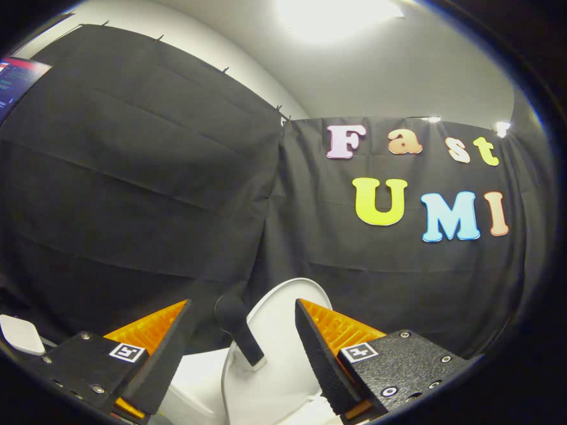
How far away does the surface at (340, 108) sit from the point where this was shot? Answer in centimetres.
236.8 centimetres.
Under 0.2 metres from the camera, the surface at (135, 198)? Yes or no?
No.
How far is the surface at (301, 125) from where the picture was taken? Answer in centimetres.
131.7 centimetres.
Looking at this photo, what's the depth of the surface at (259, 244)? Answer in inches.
36.1 inches.
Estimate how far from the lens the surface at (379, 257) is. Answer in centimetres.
87.3 centimetres.
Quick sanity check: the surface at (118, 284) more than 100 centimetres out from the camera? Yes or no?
No.
